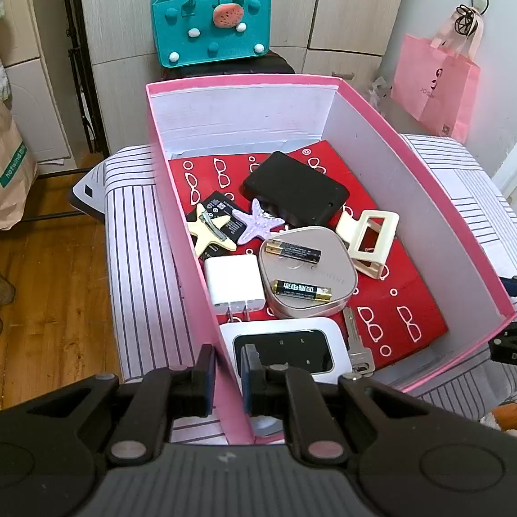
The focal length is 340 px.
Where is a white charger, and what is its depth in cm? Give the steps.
Pixel: (234, 281)
Edge pixels: (230, 255), (239, 312)
Size in pixels = √((239 − 230)² + (312 − 255)²) = 58 px
True size ≈ 4.6 cm
Distance = focal length × true size ÷ size in pixels = 340 × 4.6 ÷ 58 = 27.0 cm
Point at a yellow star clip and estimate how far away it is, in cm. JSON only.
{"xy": [206, 228], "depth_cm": 28.3}
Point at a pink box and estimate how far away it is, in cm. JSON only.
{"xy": [254, 113], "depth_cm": 31.6}
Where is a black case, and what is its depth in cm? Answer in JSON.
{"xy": [289, 188], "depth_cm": 30.7}
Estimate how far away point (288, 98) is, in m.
0.311
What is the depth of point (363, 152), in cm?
30.3
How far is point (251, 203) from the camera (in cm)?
32.3
